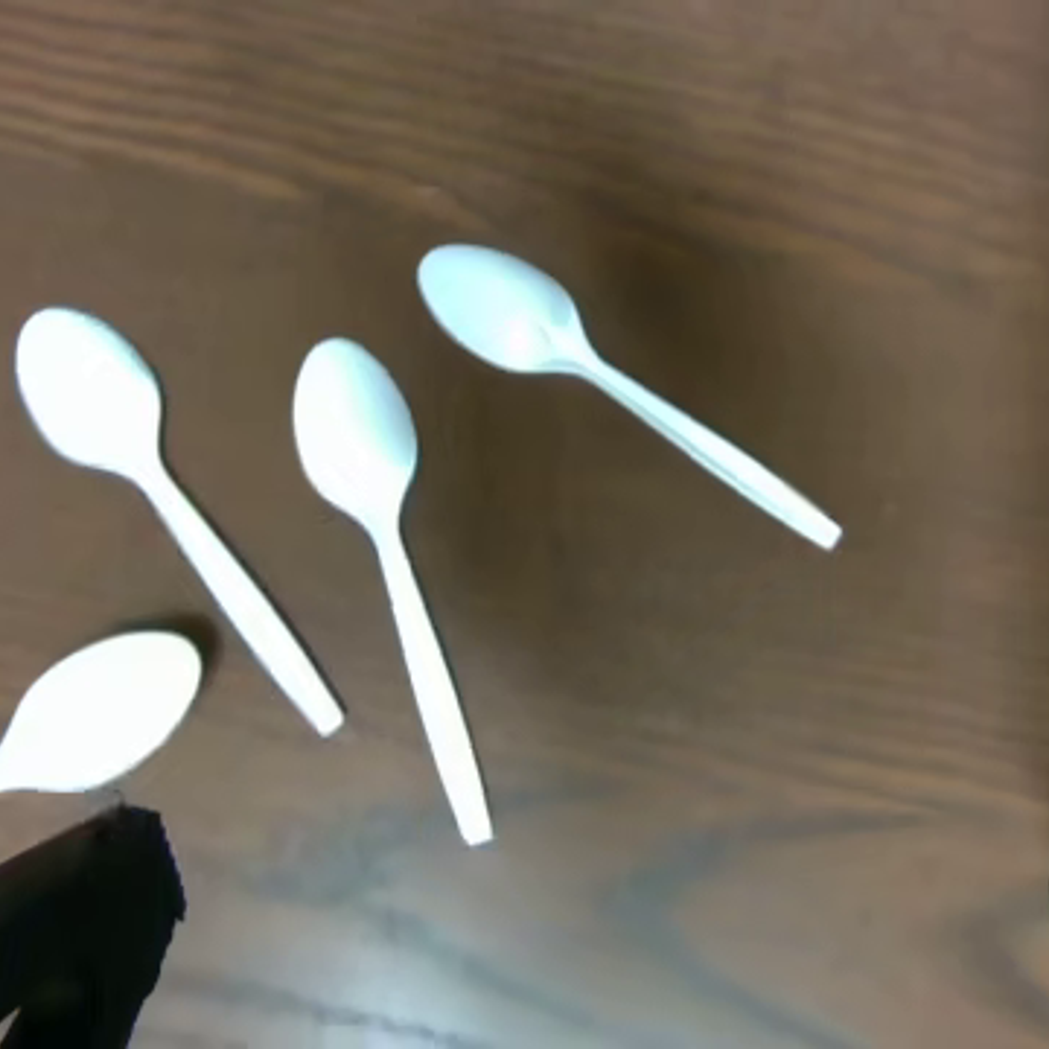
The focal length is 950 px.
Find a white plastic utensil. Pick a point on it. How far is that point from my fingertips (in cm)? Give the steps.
Where the fingertips would meet: at (594, 861), depth ≈ 9.5 cm
White plastic utensil: at (354, 432), depth ≈ 30.7 cm
Ahead = object depth - fingertip depth = 30.7 - 9.5 = 21.2 cm
Right of the fingertips ≈ -8.0 cm
Down from the fingertips ≈ -6.4 cm
Straight-line distance = √(ahead² + right² + down²) = √(21.2² + (-8.0)² + (-6.4)²) = 23.5 cm
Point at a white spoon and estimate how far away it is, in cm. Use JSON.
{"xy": [103, 709], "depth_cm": 27.9}
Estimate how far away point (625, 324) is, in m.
0.33
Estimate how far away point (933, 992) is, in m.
0.29
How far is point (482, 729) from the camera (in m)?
0.30
